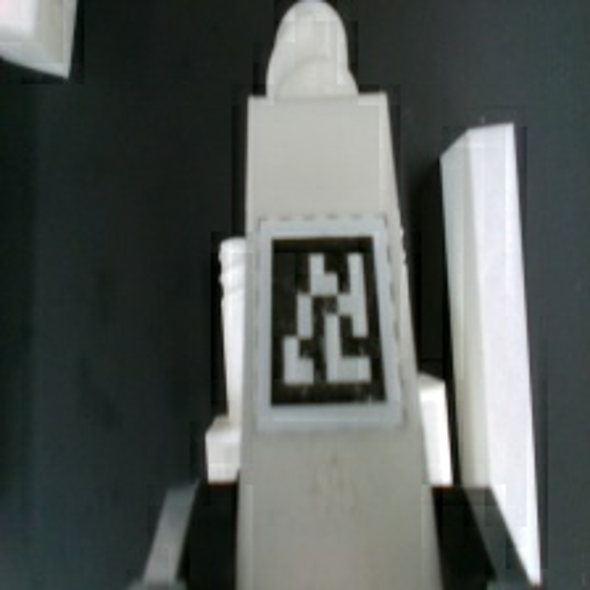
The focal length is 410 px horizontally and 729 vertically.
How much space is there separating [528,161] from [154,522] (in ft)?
0.69

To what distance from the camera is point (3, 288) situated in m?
0.20

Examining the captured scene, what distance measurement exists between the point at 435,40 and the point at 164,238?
0.14 meters

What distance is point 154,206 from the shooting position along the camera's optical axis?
200 mm

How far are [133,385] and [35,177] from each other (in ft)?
0.23

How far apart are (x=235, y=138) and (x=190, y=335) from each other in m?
0.06

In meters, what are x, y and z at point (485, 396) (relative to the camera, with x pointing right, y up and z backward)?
(0.079, -0.025, -0.178)

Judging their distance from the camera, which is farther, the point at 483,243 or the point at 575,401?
the point at 575,401

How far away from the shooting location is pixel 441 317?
207 millimetres

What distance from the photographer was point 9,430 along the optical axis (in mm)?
195

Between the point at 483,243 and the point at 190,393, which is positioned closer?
the point at 483,243

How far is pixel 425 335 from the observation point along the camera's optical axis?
20.6 cm

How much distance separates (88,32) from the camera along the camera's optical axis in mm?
200

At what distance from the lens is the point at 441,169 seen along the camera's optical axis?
0.680ft

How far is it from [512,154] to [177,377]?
161 millimetres

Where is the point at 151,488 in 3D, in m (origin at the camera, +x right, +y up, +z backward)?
(-0.070, -0.053, -0.198)

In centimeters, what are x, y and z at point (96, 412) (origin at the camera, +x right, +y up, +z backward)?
(-9.6, -3.2, -19.7)

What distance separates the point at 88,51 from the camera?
199 mm

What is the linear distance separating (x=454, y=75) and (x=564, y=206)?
0.07 m

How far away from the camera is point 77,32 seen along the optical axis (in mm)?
199
